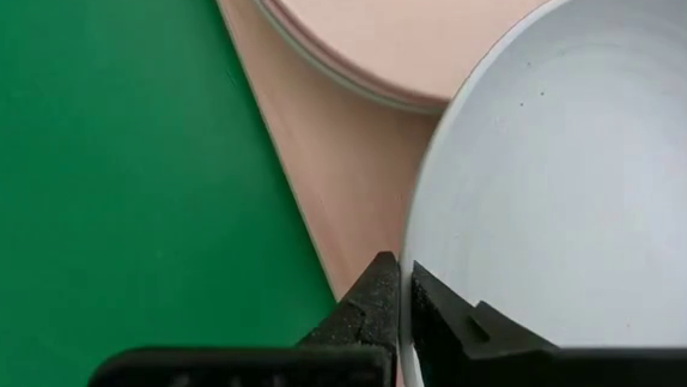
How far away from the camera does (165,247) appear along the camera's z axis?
21.7 centimetres

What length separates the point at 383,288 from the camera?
81 mm

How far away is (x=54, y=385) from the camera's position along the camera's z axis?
200 millimetres

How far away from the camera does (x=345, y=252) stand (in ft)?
0.633

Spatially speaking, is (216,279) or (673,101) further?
(216,279)

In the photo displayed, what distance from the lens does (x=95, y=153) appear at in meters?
0.213

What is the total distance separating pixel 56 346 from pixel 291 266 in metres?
0.126

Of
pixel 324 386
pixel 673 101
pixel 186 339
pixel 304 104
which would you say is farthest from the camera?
pixel 186 339

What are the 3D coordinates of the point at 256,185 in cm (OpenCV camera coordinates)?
(-5.1, -0.5, 23.1)

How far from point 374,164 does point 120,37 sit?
16.0 cm

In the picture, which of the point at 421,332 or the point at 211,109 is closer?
the point at 421,332

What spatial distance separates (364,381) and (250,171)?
8.10 inches

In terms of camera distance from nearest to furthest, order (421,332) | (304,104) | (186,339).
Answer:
(421,332)
(304,104)
(186,339)

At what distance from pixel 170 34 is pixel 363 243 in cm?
16.4

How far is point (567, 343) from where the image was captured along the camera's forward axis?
14.1 centimetres

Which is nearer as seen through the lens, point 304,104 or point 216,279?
point 304,104

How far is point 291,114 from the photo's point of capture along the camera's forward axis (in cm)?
19.2

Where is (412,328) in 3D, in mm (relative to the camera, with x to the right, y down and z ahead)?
(16, 32, 89)

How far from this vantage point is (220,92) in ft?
0.757

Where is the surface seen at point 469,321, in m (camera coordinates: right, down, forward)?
(0.022, 0.022, 0.065)

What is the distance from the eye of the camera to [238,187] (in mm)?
229

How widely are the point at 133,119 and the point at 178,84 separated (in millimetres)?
32

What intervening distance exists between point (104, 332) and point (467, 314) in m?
0.211
